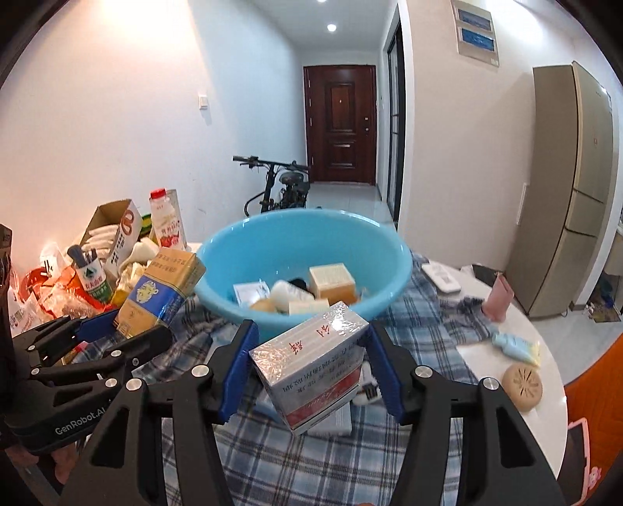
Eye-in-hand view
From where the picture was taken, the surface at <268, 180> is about 1.4 m away.
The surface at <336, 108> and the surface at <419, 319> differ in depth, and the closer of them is the surface at <419, 319>.
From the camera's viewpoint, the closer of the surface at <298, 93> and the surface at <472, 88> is the surface at <472, 88>.
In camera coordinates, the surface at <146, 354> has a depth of 0.1 m.
